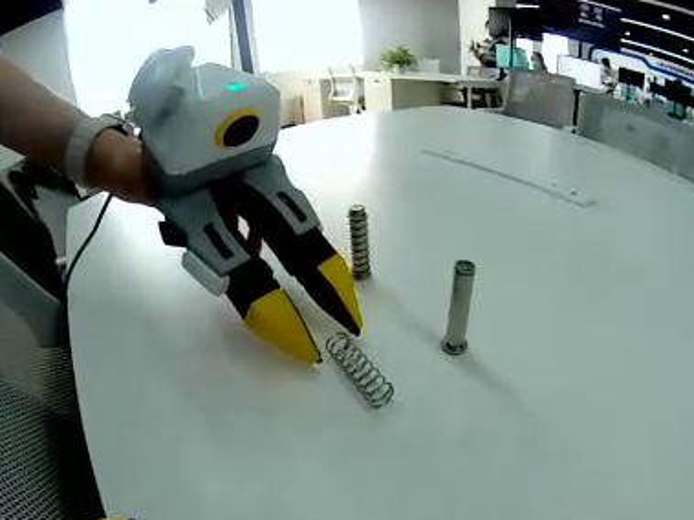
1. Find the depth of the sprung pin located at 359,242.
290 mm
2. closer one? the point at 206,130 / the point at 531,107
the point at 206,130
3. Roughly how far is the bare pin located at 460,306 from the spring located at 359,370 in the actual scene?
68 mm
4. Tell me which of the bare pin located at 460,306 and the point at 423,96 sits nearer to the lens.
the bare pin located at 460,306
